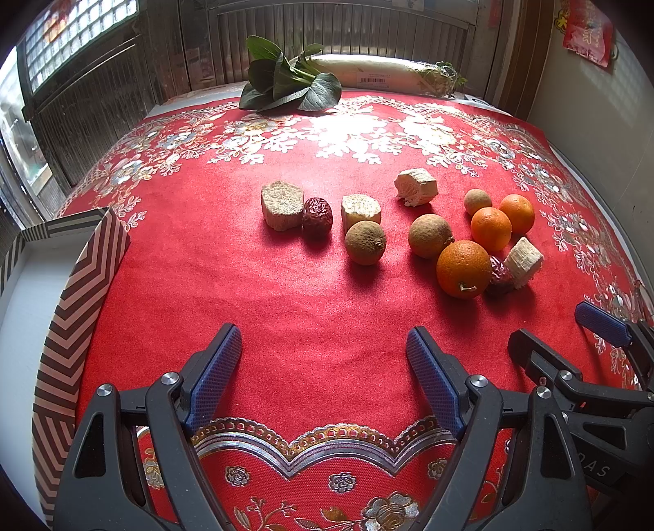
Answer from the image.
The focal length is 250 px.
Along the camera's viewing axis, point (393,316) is 12.7 cm out.
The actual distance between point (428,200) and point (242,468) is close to 20.4 cm.
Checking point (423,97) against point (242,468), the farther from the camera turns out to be point (423,97).
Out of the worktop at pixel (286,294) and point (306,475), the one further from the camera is the worktop at pixel (286,294).
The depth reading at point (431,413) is 9.6 cm.
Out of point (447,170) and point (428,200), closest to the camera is point (428,200).
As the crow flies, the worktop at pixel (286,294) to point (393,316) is 5.9 cm.
